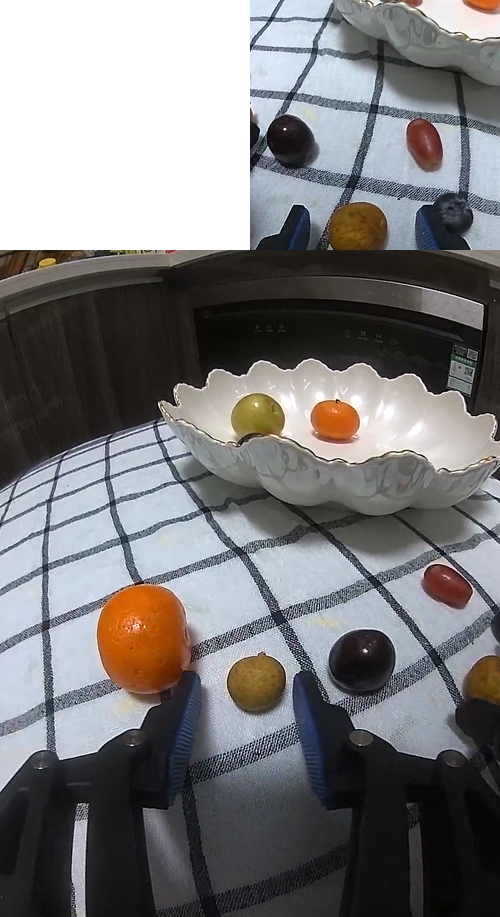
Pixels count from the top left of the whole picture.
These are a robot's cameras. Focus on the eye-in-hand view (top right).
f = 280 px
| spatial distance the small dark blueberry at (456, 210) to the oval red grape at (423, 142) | 43 millimetres |
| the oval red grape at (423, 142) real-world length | 31 millimetres |
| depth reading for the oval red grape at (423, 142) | 152 millimetres |
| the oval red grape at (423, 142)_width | 19 millimetres |
